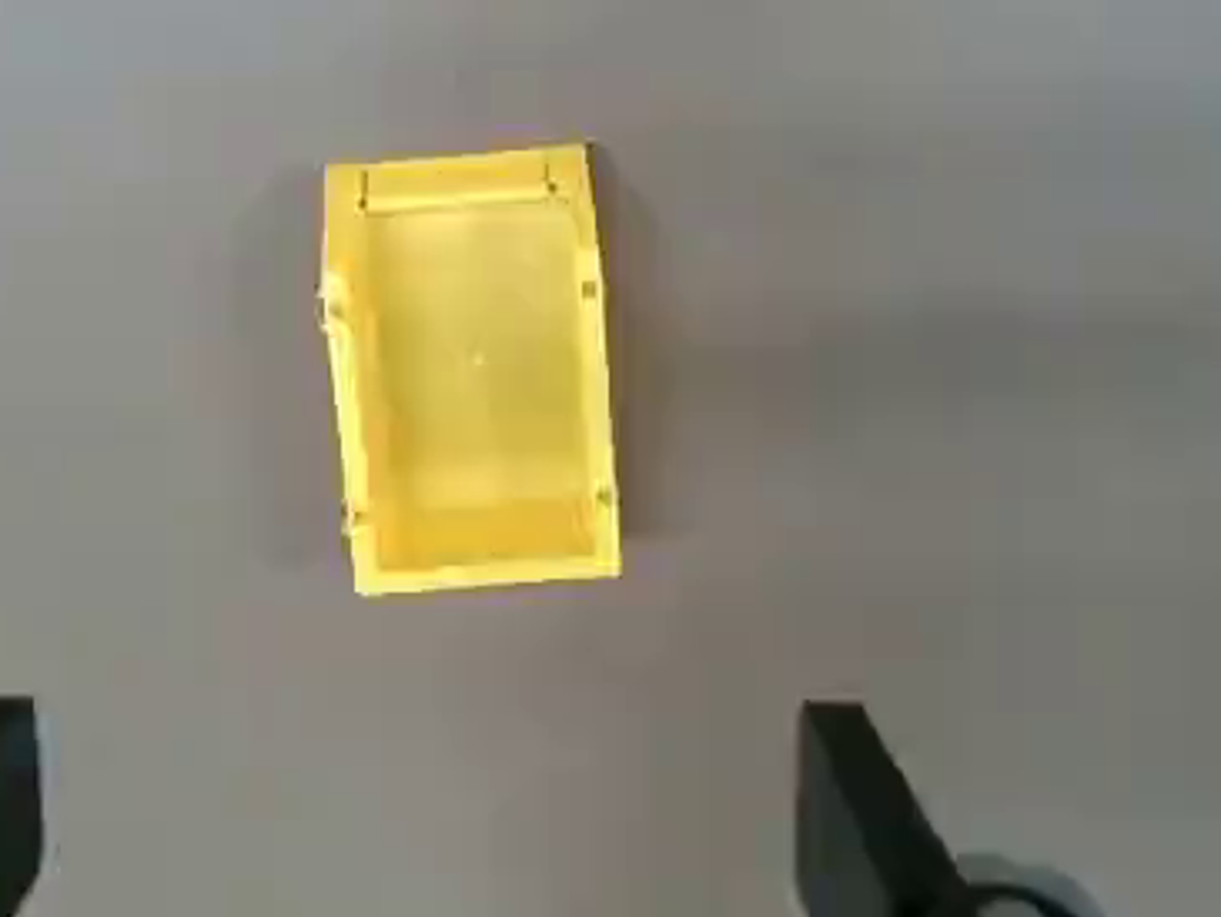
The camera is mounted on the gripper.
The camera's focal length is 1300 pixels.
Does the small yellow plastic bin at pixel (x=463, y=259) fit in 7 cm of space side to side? Nope
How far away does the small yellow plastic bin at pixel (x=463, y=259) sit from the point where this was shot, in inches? 23.5
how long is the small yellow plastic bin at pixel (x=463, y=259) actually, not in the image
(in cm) 18.9
